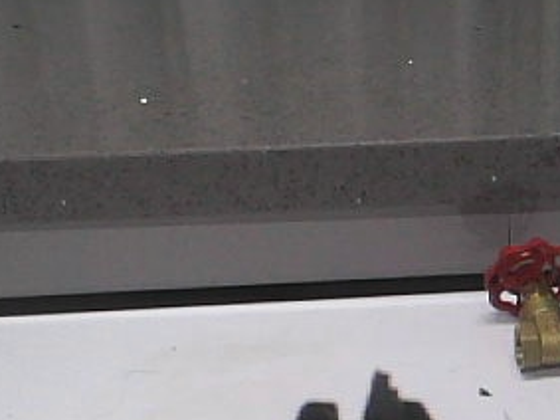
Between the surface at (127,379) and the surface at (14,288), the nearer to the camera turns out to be the surface at (127,379).
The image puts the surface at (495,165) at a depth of 55 cm.
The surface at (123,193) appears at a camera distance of 57 cm.
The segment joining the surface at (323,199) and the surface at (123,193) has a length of 11 cm.
